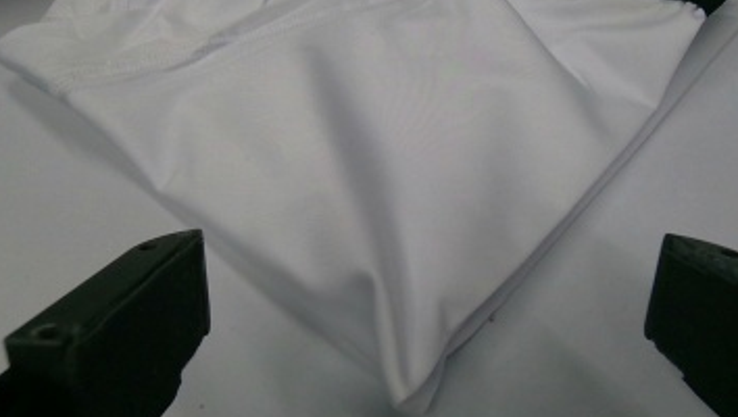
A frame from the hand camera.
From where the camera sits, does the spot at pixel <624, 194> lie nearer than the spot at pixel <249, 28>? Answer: yes
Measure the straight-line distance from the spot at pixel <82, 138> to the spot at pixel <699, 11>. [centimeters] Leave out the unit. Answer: 22.5
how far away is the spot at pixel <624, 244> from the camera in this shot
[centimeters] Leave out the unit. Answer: 12.4
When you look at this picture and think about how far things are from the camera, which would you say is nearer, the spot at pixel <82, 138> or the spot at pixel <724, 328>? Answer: spot at pixel <724, 328>
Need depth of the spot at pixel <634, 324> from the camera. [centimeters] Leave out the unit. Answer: 11.1
